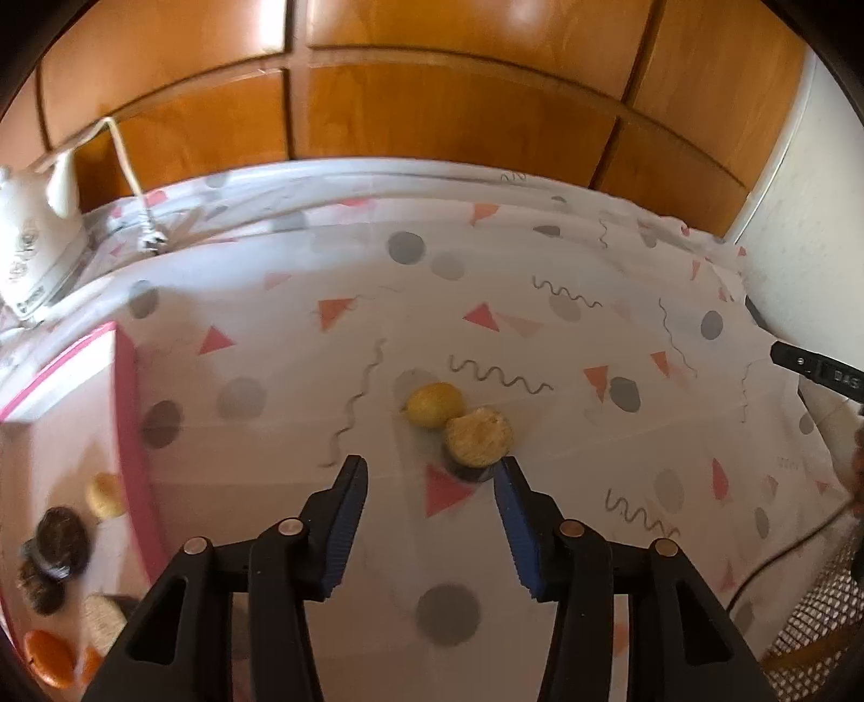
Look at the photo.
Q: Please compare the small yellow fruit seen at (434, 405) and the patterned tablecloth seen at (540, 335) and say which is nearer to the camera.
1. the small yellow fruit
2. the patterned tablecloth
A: 1
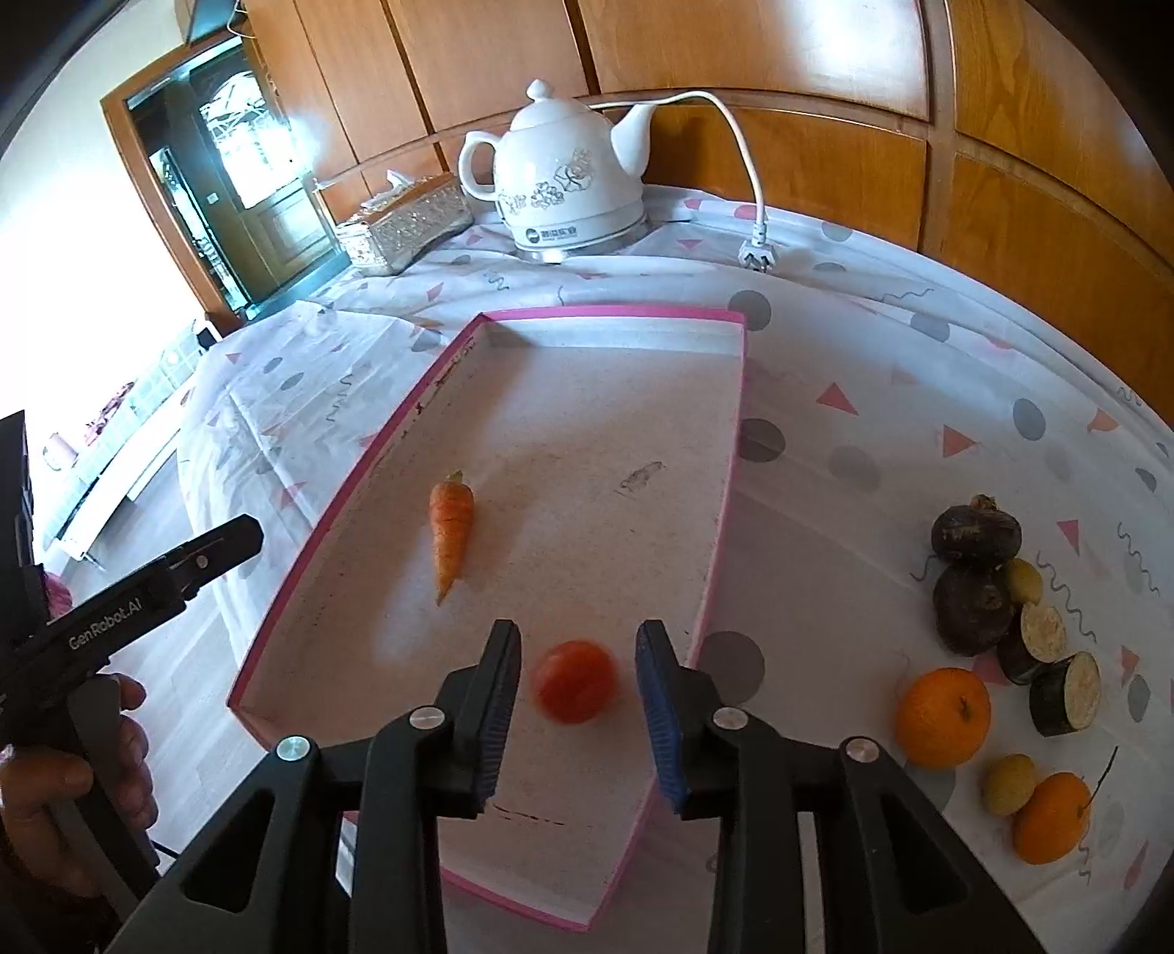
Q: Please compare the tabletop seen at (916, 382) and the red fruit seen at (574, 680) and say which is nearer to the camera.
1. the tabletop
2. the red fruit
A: 2
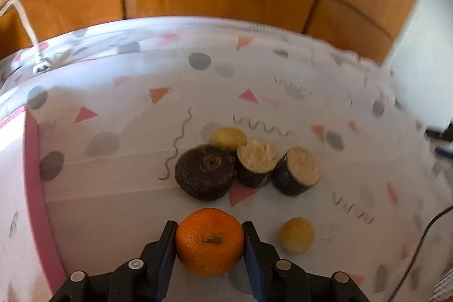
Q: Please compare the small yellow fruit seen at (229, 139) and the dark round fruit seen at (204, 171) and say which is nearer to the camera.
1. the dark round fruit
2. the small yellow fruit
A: 1
